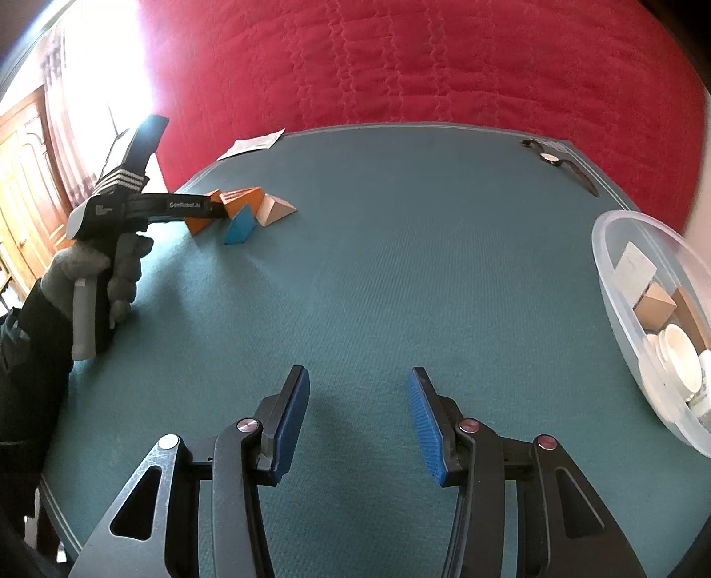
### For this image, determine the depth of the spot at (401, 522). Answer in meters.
The depth is 0.085 m.

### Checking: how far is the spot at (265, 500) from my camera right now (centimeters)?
9.7 cm or so.

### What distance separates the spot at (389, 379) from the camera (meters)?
Roughly 0.132 m.

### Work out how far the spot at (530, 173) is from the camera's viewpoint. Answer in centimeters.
That's 27.0 cm.

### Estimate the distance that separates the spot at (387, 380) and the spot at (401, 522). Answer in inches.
Close to 2.8 in.

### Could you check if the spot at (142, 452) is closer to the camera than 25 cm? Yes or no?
yes

